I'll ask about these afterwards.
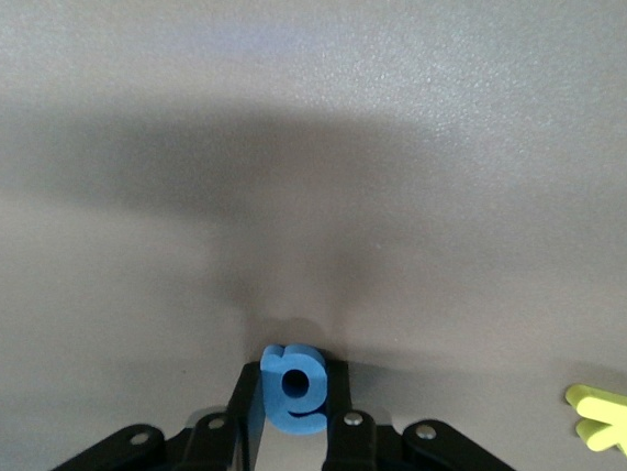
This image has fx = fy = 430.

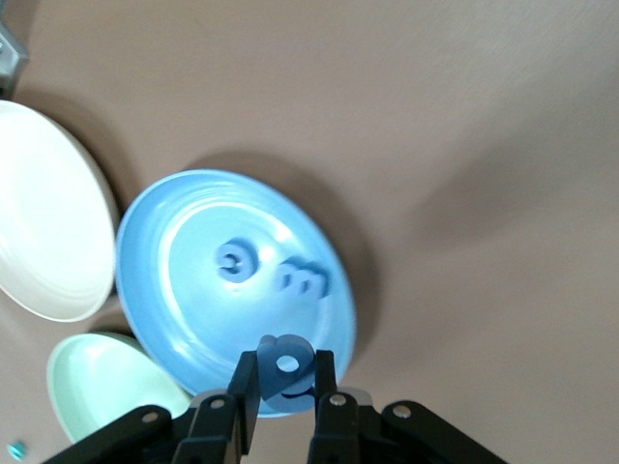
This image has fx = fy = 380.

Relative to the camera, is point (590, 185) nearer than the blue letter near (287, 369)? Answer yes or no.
no
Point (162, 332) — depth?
31.7 cm
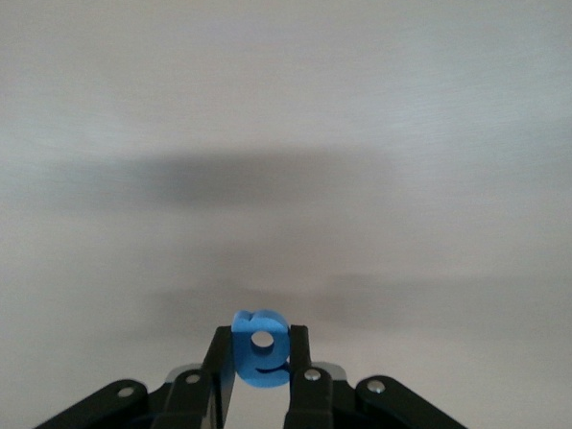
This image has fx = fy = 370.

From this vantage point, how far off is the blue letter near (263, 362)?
14.3 cm
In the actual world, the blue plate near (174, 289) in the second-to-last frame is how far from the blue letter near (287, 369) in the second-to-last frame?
19.6 cm
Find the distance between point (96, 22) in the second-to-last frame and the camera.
26.5 cm
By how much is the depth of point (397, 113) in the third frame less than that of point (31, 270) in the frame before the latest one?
17.8 cm
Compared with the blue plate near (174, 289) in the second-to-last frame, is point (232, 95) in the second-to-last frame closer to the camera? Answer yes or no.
yes
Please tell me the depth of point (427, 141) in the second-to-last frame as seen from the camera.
21.3 cm
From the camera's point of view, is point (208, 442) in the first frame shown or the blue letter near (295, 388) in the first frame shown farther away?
the blue letter near (295, 388) in the first frame shown
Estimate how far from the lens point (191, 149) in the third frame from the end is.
13.4 cm
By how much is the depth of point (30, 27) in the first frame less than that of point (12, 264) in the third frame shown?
10.1 cm
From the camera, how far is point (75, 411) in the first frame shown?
16.1 cm
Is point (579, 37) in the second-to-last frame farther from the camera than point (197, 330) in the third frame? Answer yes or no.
no
